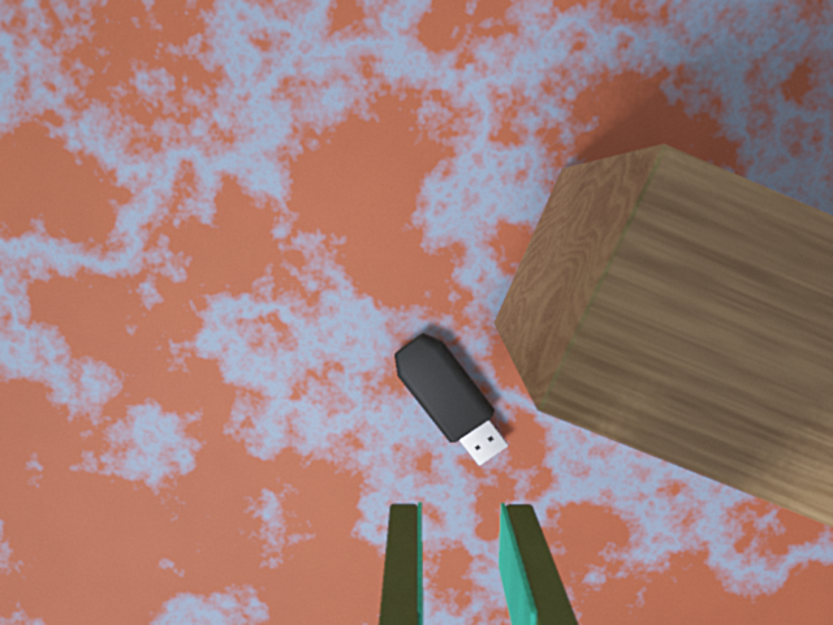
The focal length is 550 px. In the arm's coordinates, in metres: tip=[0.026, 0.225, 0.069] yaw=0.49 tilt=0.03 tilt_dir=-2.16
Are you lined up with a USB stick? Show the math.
USB stick: at (449, 396)
Spot straight below the gripper: (451, 430)
Gap right in the picture ≈ -0.001 m
Gap up in the picture ≈ 0.012 m
Picture right, in the arm's axes = (cos(yaw), sin(yaw)) = (cos(0.49), sin(0.49)) = (0.882, 0.471)
Picture up, in the arm's axes = (-sin(yaw), cos(yaw)) = (-0.471, 0.882)
Move = gap right × picture right + gap up × picture up = -0.001 × (0.882, 0.471) + 0.012 × (-0.471, 0.882) = (-0.007, 0.010) m
Target = tip + move = (0.026, 0.225) + (-0.007, 0.010) = (0.019, 0.235) m
Length of the move = √((-0.007)² + 0.010²) = 0.012 m
Lined up (within 0.02 m)? 0.012 < 0.02, so yes
